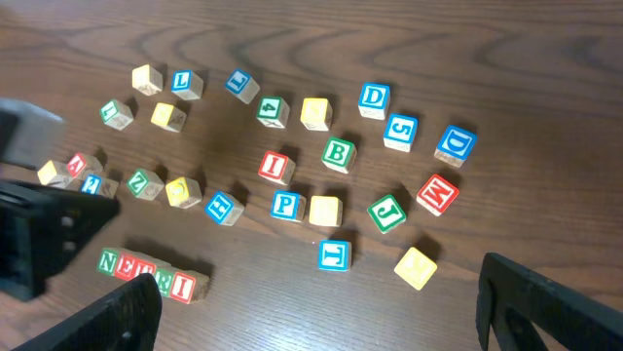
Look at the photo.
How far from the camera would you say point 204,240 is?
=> 412mm
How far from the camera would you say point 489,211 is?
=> 328mm
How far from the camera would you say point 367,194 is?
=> 367mm
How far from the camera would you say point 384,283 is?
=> 339mm
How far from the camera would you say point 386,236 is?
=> 350mm
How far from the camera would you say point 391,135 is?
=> 343mm
